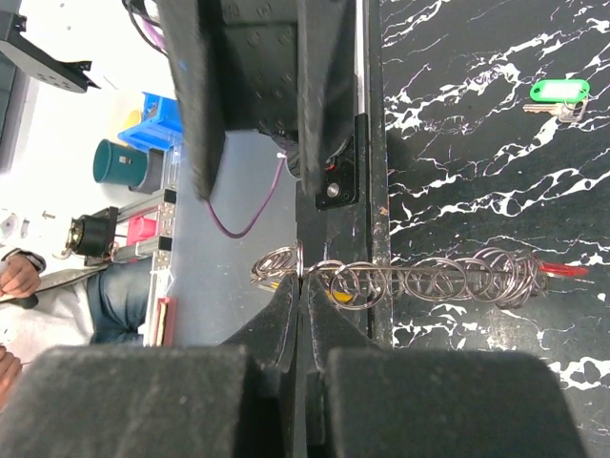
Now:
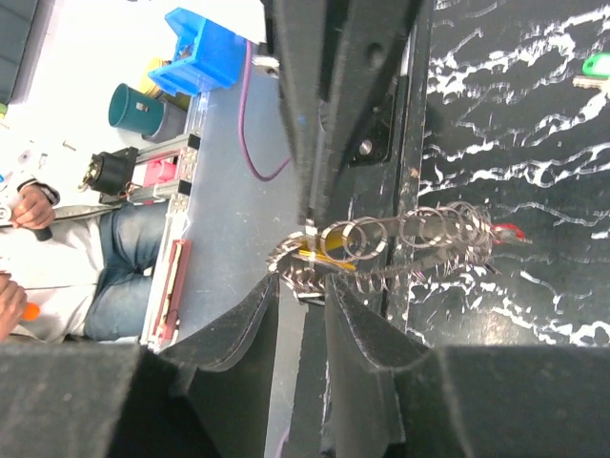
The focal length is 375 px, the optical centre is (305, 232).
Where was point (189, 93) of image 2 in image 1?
[161, 148]
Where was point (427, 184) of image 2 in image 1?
[397, 222]
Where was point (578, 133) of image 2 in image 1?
[536, 158]
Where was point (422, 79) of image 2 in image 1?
[380, 116]
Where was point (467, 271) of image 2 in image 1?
[447, 311]
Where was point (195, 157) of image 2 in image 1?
[173, 212]
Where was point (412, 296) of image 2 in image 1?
[396, 341]
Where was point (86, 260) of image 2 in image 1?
[74, 326]
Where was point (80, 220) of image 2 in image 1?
[67, 287]
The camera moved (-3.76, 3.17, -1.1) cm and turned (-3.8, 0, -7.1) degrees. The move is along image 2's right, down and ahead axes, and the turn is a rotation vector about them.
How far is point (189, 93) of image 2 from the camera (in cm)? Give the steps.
Match in image 1: (161, 148)
Lens distortion: small
Corrected for the turn = (161, 148) rotated by (3.8, 0, 7.1) degrees = (172, 104)
Parallax in x = 172 - 189 = -17 px
Pixels from centre = 172 - 305 = -133 px
Depth = (focal length · move right - pixels from centre · move ahead) / parallax = (375 · (-3.76) - (-133) · (-1.1)) / (-17) = (-1410 - 146.3) / (-17) = -1556.3 / (-17) = 91.5 cm
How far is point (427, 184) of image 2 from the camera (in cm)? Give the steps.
Match in image 1: (397, 222)
Lens distortion: small
Corrected for the turn = (397, 222) rotated by (3.8, 0, 7.1) degrees = (399, 209)
Parallax in x = 399 - 427 = -28 px
Pixels from centre = 399 - 305 = 94 px
Depth = (focal length · move right - pixels from centre · move ahead) / parallax = (375 · (-3.76) - 94 · (-1.1)) / (-28) = (-1410 - (-103.4)) / (-28) = -1306.6 / (-28) = 46.7 cm
